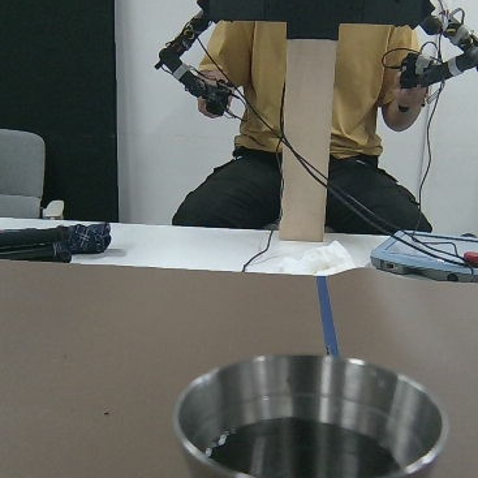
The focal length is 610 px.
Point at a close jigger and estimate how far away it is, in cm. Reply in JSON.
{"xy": [311, 452], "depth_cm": 20.4}
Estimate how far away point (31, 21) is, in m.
2.13
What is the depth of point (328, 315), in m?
0.55
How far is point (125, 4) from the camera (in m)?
2.30
